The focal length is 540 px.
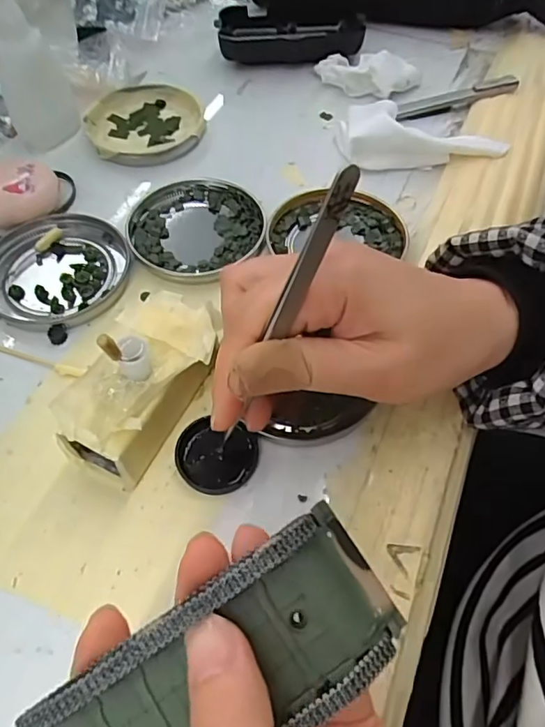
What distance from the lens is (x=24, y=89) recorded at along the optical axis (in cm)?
34.4

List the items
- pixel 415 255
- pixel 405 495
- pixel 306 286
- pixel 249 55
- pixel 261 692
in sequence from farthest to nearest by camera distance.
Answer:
pixel 249 55
pixel 415 255
pixel 405 495
pixel 306 286
pixel 261 692

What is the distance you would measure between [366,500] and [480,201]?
0.677 ft

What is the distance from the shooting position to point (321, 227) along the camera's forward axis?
17.7cm

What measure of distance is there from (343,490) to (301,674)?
0.10m

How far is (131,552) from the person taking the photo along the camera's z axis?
221 mm

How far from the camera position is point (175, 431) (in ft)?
0.82

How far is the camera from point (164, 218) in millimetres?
327

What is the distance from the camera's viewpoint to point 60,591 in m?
0.21

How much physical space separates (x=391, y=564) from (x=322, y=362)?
0.09 m

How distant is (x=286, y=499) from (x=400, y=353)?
0.266ft

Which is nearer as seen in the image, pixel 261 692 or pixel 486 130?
pixel 261 692

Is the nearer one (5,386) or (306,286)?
(306,286)

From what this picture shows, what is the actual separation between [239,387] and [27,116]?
27.9cm

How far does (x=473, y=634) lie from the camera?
0.33 m

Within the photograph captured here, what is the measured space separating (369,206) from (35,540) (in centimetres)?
25.3

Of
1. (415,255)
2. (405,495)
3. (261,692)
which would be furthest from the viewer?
(415,255)

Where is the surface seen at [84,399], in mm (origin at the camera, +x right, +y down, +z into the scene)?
(-77, 15, 219)

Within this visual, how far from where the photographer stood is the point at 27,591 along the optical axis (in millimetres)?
213

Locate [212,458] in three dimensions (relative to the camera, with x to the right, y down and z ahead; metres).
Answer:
(-0.027, 0.042, 0.240)

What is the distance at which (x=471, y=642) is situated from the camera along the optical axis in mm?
332

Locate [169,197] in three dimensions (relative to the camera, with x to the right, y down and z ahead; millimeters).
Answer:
(-64, -104, 335)

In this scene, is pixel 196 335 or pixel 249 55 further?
pixel 249 55
